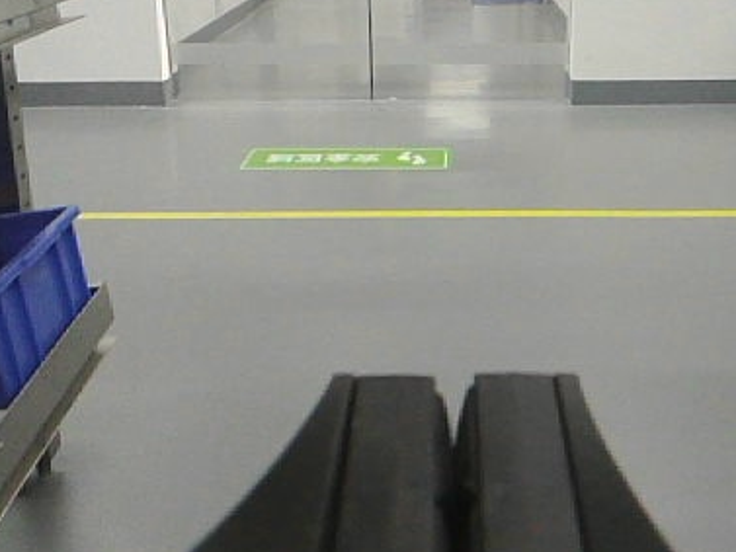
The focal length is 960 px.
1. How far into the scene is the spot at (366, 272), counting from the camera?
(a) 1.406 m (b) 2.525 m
b
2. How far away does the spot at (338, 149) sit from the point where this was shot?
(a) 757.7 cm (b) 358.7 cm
b
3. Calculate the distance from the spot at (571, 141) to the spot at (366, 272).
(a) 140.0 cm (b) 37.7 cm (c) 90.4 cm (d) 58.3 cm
a
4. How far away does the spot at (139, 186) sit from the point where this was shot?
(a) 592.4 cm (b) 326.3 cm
b
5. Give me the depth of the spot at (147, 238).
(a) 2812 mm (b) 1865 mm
a
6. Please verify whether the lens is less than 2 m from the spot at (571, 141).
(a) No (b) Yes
a
